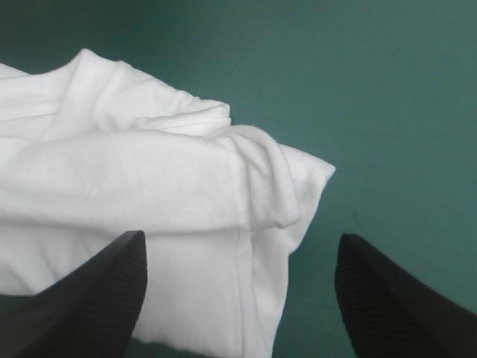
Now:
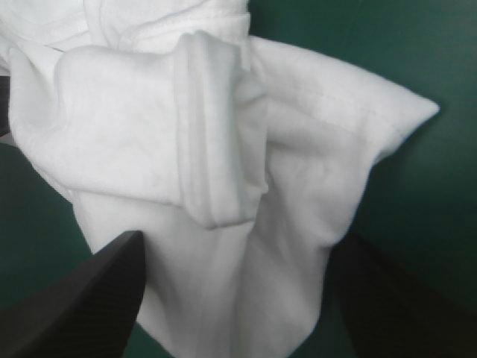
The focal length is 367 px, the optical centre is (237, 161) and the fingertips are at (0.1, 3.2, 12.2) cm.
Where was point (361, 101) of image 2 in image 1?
[307, 165]
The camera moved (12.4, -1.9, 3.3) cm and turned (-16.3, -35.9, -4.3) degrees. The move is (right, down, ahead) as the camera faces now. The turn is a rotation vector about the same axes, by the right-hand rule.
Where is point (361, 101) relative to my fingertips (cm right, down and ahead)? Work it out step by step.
Match in image 1: (307, 165)
Lens distortion: small
Corrected for the turn = (307, 165) rotated by (16.3, 35.9, 4.3) degrees = (645, 51)
Parallax in x = 645 - 361 = 284 px
Pixels from centre = 645 - 237 = 408 px
Depth = (focal length · move right - pixels from centre · move ahead) / parallax = (367 · 12.4 - 408 · 3.3) / 284 = (4550.8 - 1346.4) / 284 = 3204.4 / 284 = 11.3 cm
Right of the camera = (x - centre x) · depth / focal length = (361 - 237) · 11.3 / 367 = 3.8 cm
Down from the camera = (y - centre y) · depth / focal length = (101 - 161) · 11.3 / 367 = -1.8 cm
Offset = (right, down, depth) - fingertips = (3.8, -1.8, 11.3) - (0.1, 3.2, 12.2) = (3.7, -5.0, -0.9) cm
Between the fingers? no
